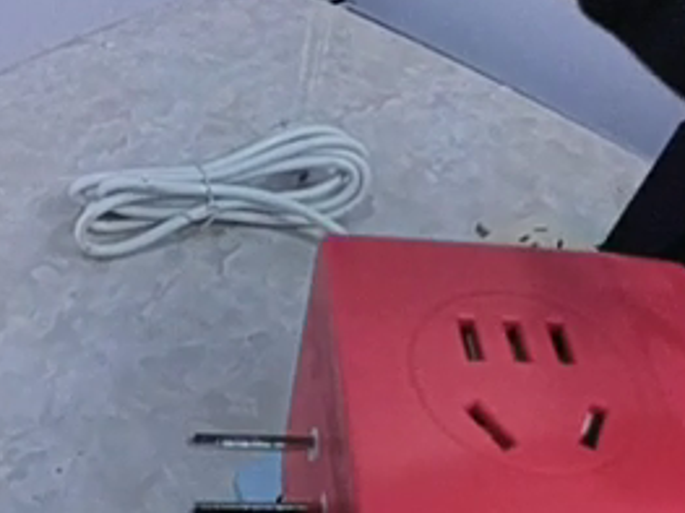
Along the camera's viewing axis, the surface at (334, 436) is 11.0 cm out.
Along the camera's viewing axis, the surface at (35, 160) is 56.5 cm out.
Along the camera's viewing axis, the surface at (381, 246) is 13.0 cm out.
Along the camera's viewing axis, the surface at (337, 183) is 57.2 cm out.
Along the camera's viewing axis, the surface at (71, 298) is 47.6 cm out.
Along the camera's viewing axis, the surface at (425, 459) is 10.2 cm out.
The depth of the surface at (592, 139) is 67.9 cm.
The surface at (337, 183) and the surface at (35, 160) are 19.3 cm apart.
